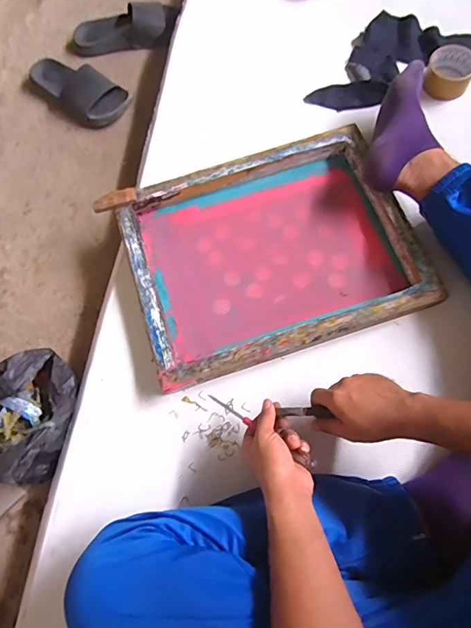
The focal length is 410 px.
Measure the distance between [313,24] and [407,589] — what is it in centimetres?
102.5

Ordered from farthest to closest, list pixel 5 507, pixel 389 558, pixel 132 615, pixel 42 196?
pixel 42 196 → pixel 5 507 → pixel 389 558 → pixel 132 615

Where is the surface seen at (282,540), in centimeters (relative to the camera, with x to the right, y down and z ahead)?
(5.0, 24.1, 43.6)

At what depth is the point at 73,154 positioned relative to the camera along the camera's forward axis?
2.986ft

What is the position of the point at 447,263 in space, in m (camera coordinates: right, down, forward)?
(0.335, -0.079, 0.647)

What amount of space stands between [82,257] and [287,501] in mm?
602

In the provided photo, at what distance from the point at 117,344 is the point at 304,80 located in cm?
63.1

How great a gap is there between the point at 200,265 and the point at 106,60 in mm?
626

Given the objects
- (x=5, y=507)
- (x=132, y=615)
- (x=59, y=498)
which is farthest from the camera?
(x=5, y=507)

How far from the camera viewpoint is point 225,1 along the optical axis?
35.33 inches

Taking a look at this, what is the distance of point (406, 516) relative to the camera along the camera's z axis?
506mm

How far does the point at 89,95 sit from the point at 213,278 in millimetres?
548

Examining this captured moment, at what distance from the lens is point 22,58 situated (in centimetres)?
99.8

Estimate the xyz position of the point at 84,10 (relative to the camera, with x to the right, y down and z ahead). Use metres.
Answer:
(-0.387, -0.776, 1.054)

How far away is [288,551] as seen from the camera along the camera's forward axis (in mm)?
428

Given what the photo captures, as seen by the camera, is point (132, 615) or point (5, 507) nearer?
point (132, 615)

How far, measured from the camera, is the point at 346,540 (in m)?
0.49

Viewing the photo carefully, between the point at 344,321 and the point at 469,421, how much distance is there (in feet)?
0.75

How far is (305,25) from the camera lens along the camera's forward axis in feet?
2.92

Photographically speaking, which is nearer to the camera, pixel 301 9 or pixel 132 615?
pixel 132 615

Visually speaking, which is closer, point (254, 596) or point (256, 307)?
point (254, 596)

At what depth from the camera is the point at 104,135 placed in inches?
35.87

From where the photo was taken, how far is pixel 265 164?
0.73 m
